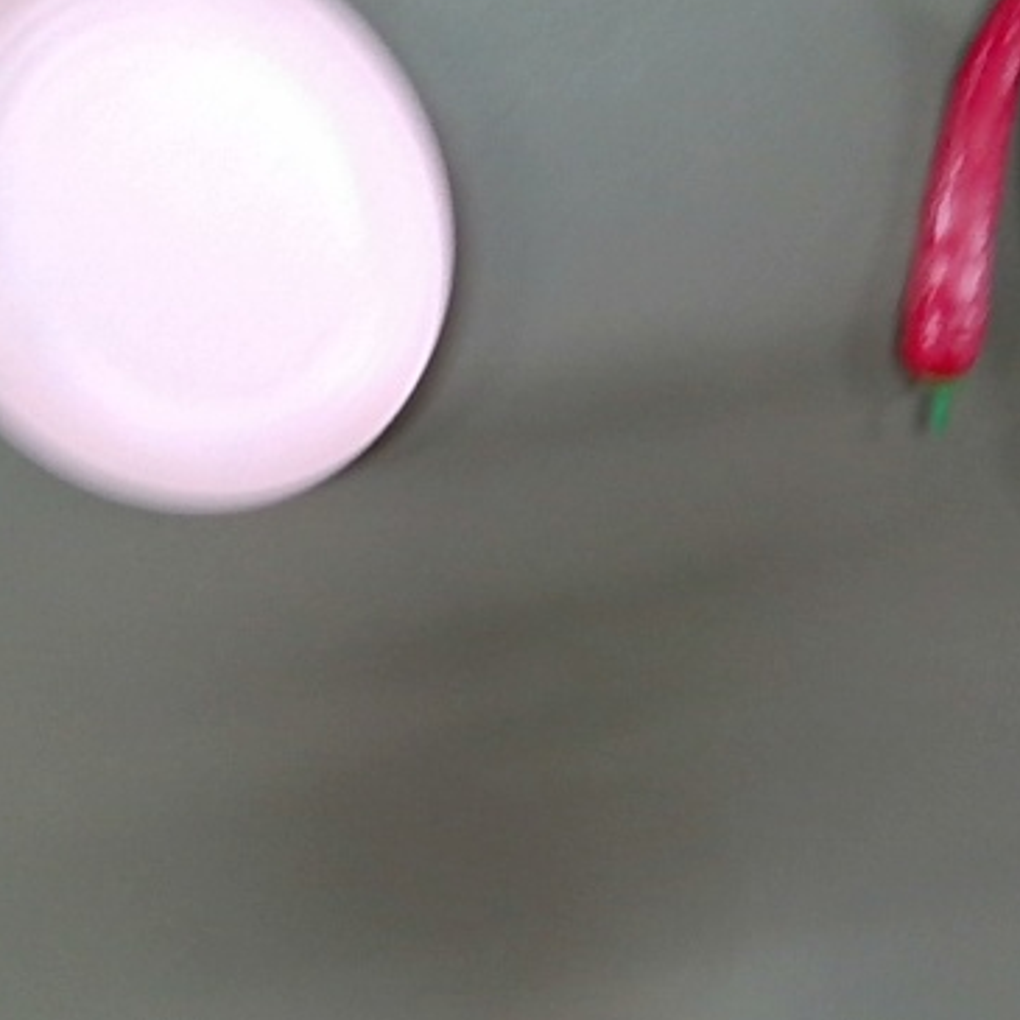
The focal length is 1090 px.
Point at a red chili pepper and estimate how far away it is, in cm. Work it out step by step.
Position in the image: (951, 261)
Edges: (928, 180), (1001, 196)
Span in pixels = √((1001 - 928)² + (196 - 180)²) = 75 px
Actual span ≈ 2.8 cm
Depth = focal length × actual span / span in pixels = 1090 × 2.8 / 75 = 40.7 cm
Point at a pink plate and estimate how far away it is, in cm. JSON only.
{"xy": [169, 202], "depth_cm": 39.9}
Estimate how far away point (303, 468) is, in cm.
42.9
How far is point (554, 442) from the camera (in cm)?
44.9
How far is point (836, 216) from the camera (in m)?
0.422
